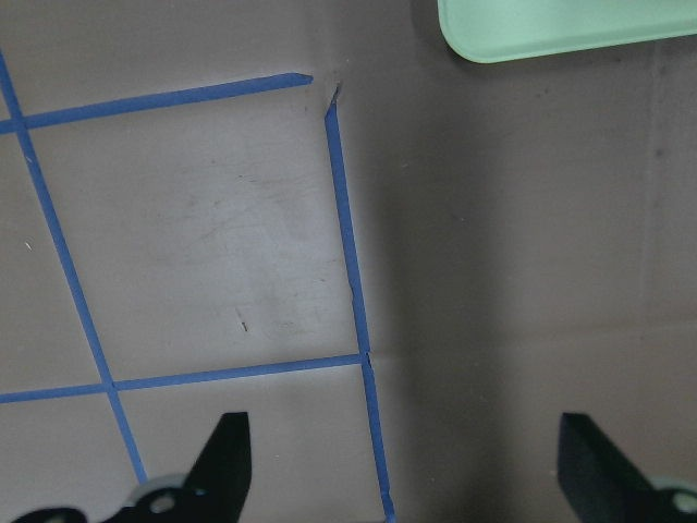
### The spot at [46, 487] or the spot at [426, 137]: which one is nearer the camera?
The spot at [426, 137] is the nearer one.

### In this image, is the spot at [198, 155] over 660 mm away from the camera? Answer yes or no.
No

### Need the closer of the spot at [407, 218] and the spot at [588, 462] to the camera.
The closer one is the spot at [588, 462].

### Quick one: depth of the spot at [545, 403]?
About 464 mm from the camera.

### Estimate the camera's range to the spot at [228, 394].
Around 466 mm.

